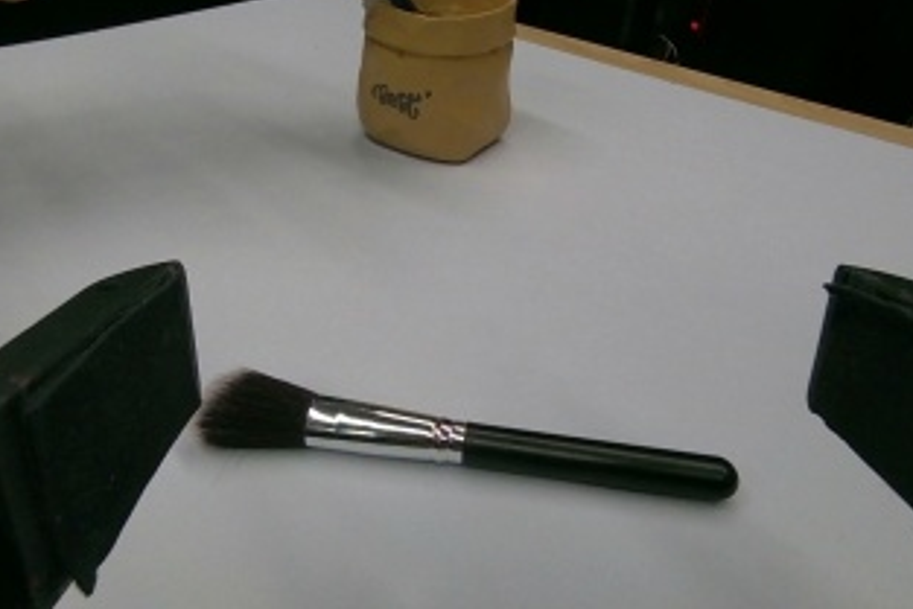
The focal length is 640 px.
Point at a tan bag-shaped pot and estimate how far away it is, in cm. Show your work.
Position in the image: (436, 59)
Edge pixels: (361, 65), (510, 75)
Apparent span = √((510 - 361)² + (75 - 65)²) = 149 px
True span ≈ 7.8 cm
Distance = focal length · true span / apparent span = 640 · 7.8 / 149 = 33.5 cm
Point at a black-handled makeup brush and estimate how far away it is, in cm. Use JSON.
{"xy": [263, 412], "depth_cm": 18.0}
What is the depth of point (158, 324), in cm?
7.8
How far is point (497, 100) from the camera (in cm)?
33.2
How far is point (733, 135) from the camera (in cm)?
37.2
